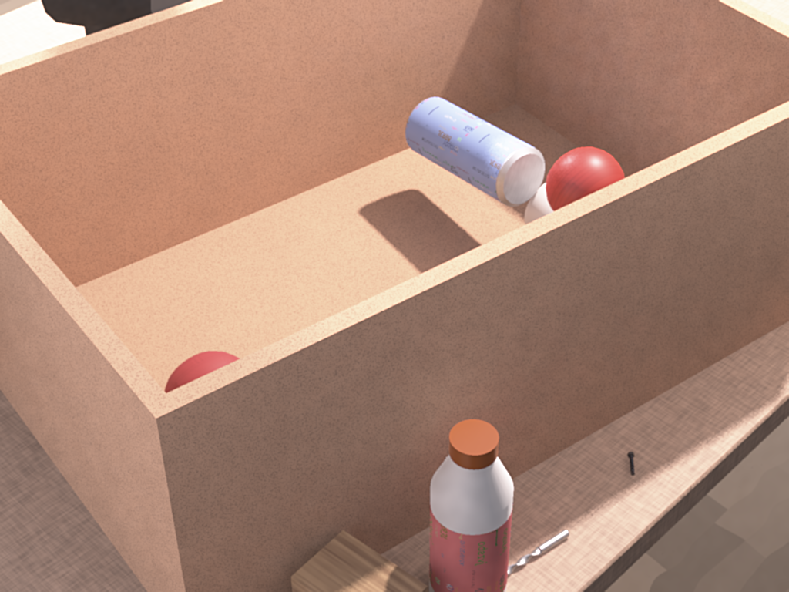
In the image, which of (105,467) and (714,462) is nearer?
(105,467)

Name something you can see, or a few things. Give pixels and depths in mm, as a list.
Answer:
- bottle (470,513): 845 mm

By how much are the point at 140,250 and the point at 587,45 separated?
0.443 m

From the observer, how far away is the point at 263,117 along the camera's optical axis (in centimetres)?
120.1

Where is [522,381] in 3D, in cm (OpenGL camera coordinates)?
(8.8, -5.8, -94.7)

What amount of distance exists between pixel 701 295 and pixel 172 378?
1.298 ft

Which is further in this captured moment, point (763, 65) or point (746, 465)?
point (746, 465)

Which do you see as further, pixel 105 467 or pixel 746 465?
pixel 746 465

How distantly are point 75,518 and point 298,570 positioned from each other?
0.195 metres

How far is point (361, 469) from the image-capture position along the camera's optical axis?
88.9cm

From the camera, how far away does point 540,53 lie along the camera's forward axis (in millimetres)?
1323

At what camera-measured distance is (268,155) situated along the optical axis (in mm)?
1227

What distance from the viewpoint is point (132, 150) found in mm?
1135

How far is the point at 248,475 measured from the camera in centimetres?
82.4

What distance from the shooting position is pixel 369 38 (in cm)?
122.5

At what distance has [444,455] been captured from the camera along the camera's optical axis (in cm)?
93.8

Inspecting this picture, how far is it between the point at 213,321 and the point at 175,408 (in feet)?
1.275

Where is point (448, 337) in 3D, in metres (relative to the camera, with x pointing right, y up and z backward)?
(0.034, -0.026, -0.870)
